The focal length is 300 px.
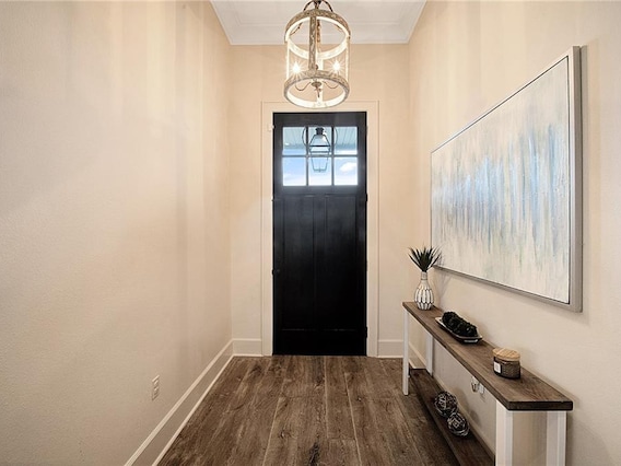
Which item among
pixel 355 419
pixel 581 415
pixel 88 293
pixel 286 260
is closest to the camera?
pixel 581 415

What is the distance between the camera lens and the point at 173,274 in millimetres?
1978

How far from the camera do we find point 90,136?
4.24ft

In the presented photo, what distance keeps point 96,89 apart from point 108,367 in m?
1.25

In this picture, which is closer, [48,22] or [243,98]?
[48,22]

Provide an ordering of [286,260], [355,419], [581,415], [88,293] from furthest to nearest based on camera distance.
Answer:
[286,260]
[355,419]
[88,293]
[581,415]

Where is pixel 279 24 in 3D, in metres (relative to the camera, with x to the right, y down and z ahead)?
(-0.32, -2.13, 3.08)

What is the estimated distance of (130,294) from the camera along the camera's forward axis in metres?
1.55

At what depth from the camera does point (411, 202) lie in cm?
312

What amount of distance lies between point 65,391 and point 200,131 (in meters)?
1.97

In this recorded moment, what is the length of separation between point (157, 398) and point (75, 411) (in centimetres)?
65

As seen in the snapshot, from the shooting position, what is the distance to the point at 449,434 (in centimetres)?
179

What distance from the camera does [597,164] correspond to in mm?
1000

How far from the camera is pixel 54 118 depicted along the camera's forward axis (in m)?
1.12

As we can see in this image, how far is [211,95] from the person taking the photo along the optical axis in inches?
108

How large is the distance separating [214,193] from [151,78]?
1181 mm

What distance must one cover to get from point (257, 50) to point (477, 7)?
89.6 inches

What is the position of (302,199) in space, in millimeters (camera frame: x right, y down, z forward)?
(-86, -363, 3274)

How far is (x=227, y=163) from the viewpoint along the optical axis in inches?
127

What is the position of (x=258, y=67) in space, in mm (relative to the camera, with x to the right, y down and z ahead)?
(-567, -1817, 3307)

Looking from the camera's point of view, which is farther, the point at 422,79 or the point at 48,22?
the point at 422,79

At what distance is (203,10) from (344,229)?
2.35m

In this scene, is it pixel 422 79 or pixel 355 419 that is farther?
pixel 422 79
